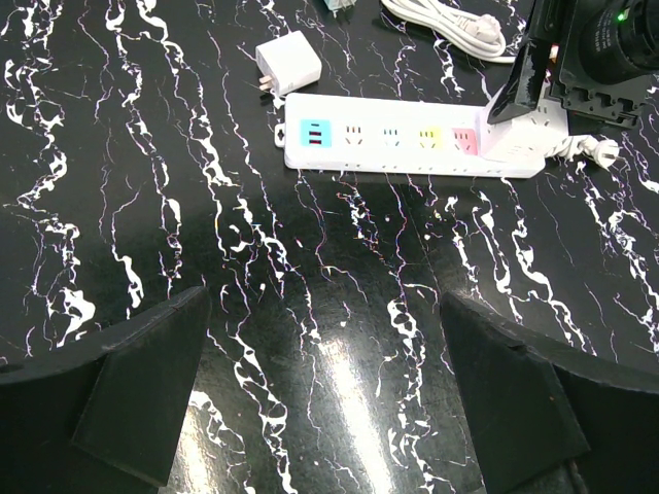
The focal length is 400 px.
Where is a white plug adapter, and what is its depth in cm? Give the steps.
Pixel: (289, 64)
Edges: (263, 73), (315, 52)
Span in pixels = √((315 - 263)² + (73 - 52)²) = 56 px
True span ≈ 6.4 cm
Depth = focal length × true span / span in pixels = 400 × 6.4 / 56 = 45.7 cm
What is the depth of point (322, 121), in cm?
43.2
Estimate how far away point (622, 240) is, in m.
0.49
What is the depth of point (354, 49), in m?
0.50
